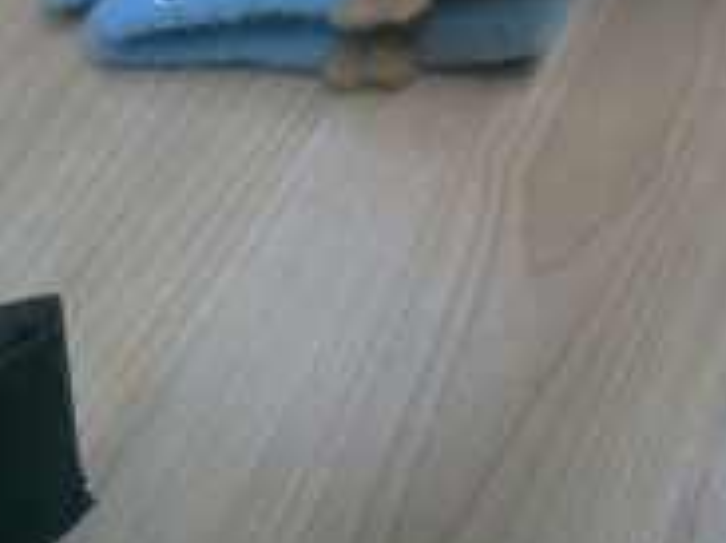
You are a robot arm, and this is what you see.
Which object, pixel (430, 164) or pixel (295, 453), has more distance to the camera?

Pixel (430, 164).

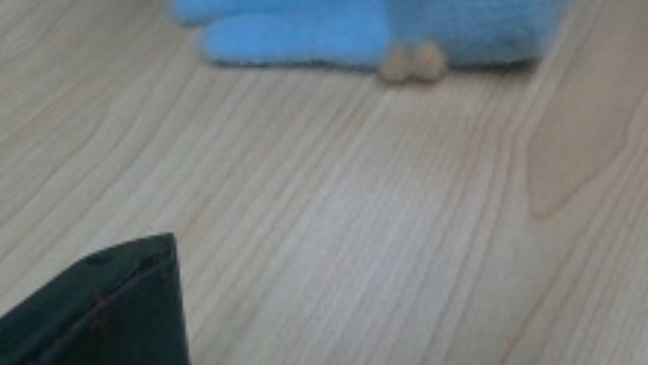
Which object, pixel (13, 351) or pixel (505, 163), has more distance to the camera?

Pixel (505, 163).

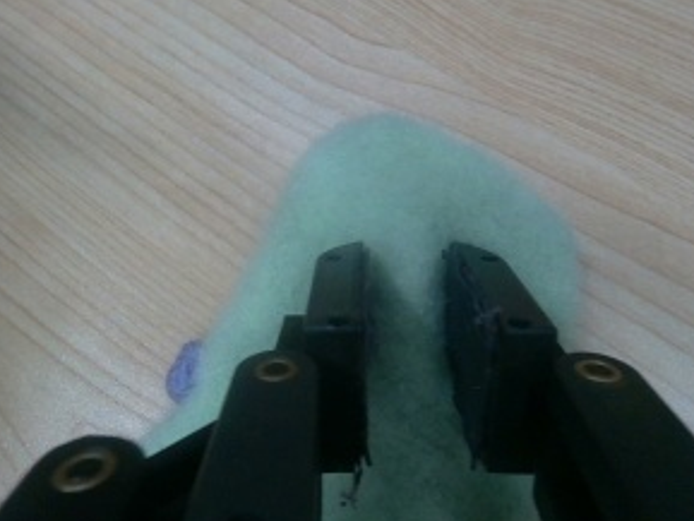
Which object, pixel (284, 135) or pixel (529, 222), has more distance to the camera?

Pixel (284, 135).

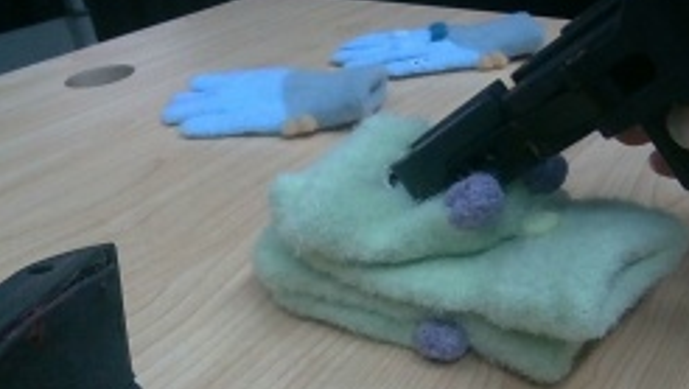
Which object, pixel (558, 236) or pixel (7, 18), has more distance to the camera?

Pixel (7, 18).

